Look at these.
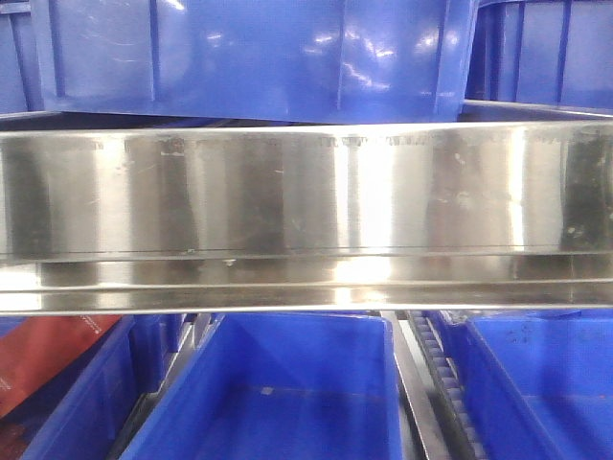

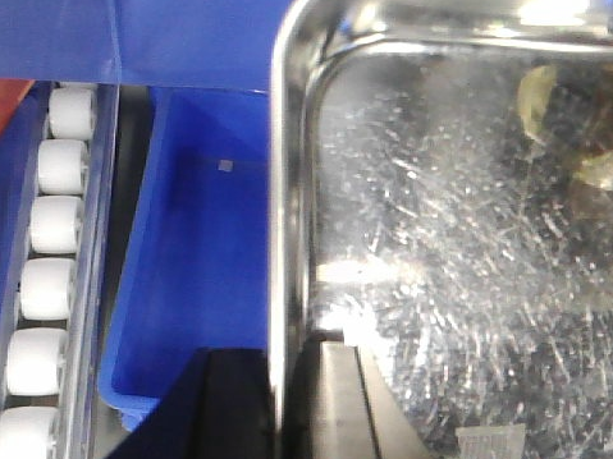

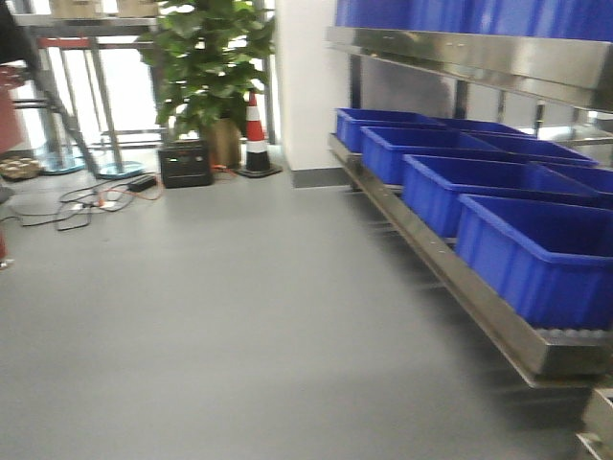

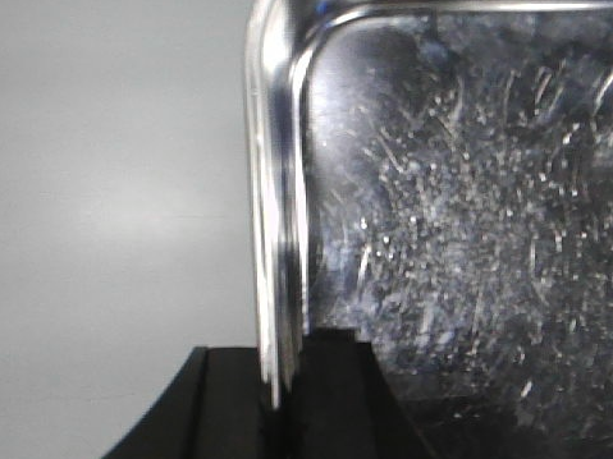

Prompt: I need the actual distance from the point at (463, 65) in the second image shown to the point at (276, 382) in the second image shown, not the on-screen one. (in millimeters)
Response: 91mm

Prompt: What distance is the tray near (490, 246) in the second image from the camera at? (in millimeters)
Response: 149mm

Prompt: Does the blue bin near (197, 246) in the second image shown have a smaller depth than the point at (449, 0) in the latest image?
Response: No

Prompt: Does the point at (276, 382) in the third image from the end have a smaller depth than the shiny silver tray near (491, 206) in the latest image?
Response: Yes

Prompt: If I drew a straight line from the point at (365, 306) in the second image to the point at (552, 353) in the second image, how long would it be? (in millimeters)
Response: 43mm

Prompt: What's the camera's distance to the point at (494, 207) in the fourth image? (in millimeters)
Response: 143mm

